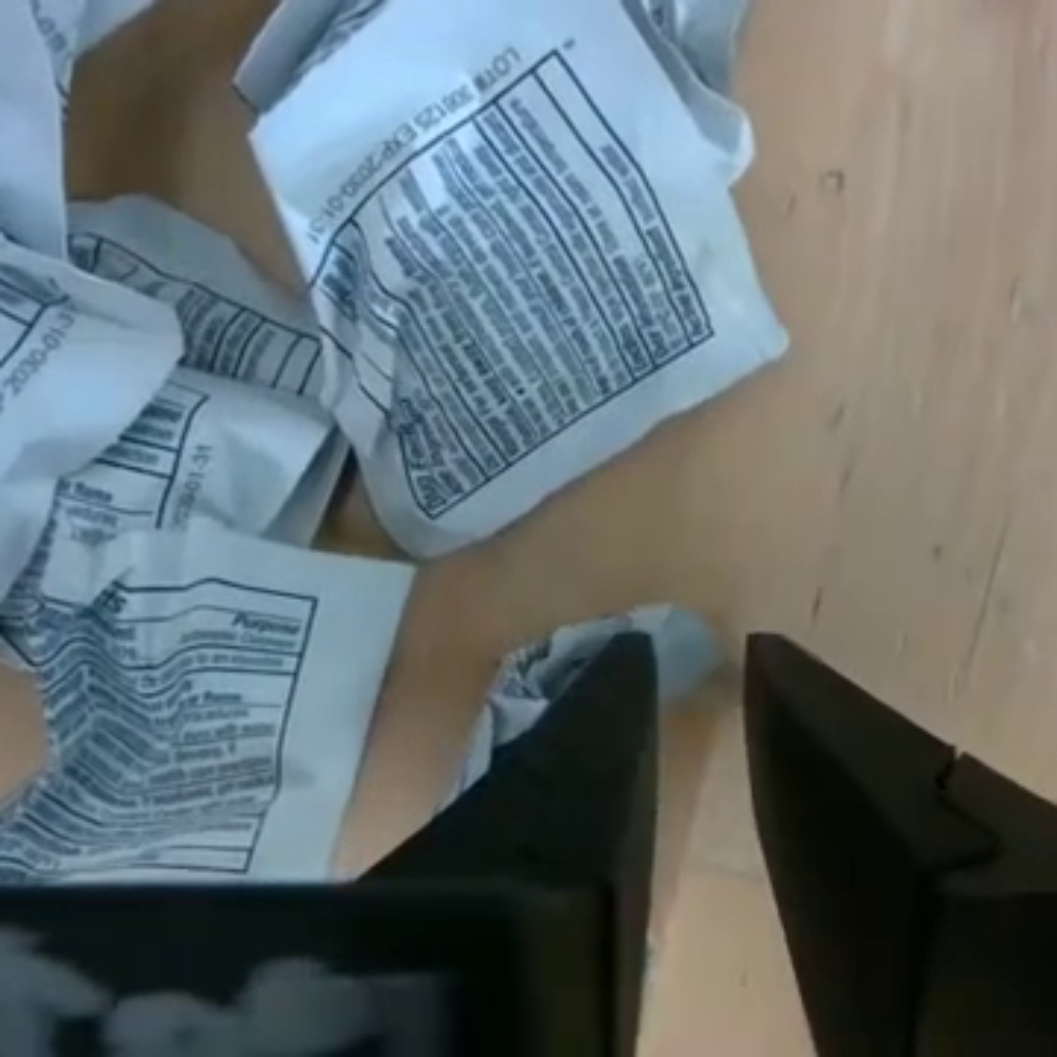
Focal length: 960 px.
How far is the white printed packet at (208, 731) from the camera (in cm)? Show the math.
Physical size ≈ 3.4 cm
Edges: (43, 685), (354, 773)
Size in pixels = √((354 - 43)² + (773 - 685)²) = 323 px
Distance from the camera = focal length × physical size / size in pixels = 960 × 3.4 / 323 = 10.1 cm
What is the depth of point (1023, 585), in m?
0.113
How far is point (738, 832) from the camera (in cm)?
11.5
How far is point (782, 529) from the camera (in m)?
0.111
